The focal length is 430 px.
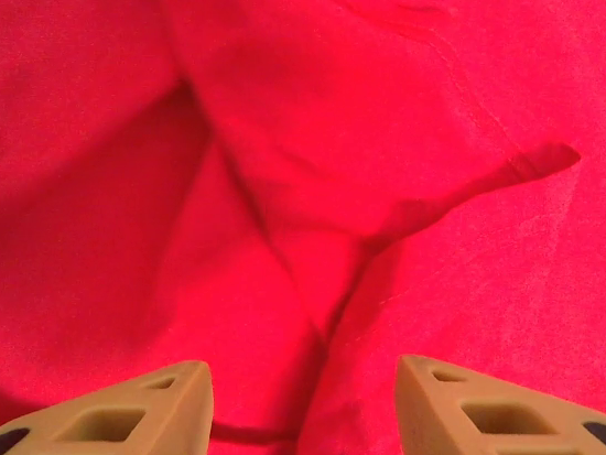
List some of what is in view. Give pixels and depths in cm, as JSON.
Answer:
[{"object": "cloth", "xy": [312, 179], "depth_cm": 13.0}]

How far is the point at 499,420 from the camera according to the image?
0.241ft

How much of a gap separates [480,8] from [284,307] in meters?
0.12

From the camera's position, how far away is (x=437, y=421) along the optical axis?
0.224ft

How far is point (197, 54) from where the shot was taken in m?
0.11

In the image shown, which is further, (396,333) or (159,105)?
(396,333)

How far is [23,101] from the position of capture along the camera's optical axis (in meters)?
0.10

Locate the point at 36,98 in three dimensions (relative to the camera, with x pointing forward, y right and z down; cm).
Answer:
(10.4, -6.6, -3.2)

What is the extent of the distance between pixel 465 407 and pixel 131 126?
100mm

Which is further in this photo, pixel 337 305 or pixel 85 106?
pixel 337 305

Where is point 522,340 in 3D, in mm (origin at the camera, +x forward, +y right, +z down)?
(166, 85, 44)

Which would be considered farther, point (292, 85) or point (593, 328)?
point (593, 328)

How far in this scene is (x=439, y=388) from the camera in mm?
76

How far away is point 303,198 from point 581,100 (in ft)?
0.38

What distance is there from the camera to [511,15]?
0.473ft

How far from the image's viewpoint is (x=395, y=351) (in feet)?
0.47

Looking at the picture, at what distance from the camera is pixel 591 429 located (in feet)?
0.20
